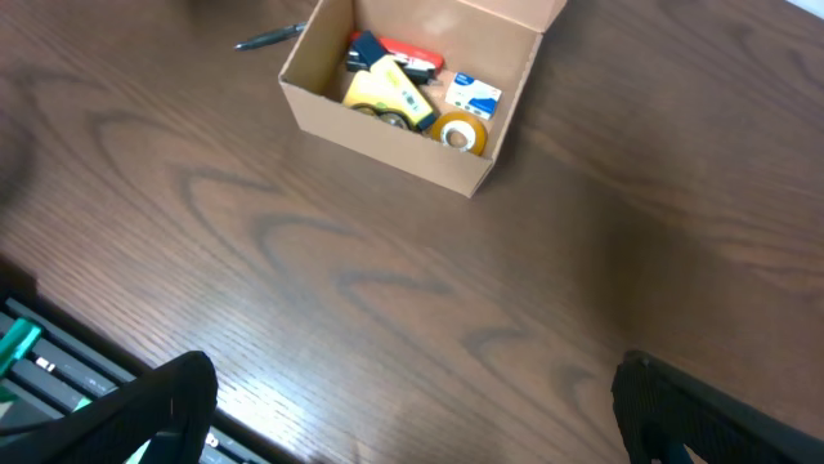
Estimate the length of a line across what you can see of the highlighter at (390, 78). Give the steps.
True span ≈ 11.4 cm
Edges: (359, 37), (428, 127)
Span in the image = sqrt((428 - 359)^2 + (127 - 37)^2) = 113 px
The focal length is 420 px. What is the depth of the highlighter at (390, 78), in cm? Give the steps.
Distance = focal length * true span / span in the image = 420 * 11.4 / 113 = 42.4 cm
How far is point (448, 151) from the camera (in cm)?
33.8
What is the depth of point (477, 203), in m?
0.432
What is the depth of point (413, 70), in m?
0.434
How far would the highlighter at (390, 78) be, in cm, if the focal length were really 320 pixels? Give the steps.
Distance = focal length * true span / span in the image = 320 * 11.4 / 113 = 32.3 cm
